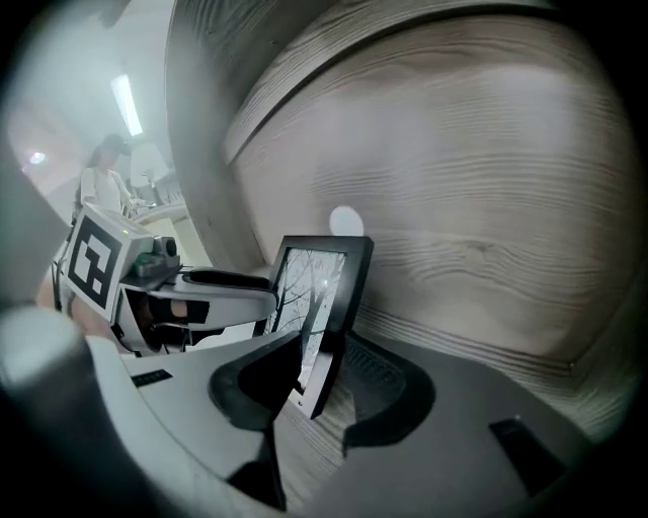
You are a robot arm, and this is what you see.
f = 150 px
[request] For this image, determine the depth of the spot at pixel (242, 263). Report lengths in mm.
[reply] Around 383mm
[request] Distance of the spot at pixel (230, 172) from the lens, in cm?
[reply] Around 32cm
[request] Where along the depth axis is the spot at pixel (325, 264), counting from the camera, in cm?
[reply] Around 13cm
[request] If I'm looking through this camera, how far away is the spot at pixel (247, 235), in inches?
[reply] Around 15in
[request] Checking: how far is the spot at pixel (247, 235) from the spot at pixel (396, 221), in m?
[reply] Around 0.37m
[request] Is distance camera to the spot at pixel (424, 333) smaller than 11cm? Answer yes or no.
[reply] No
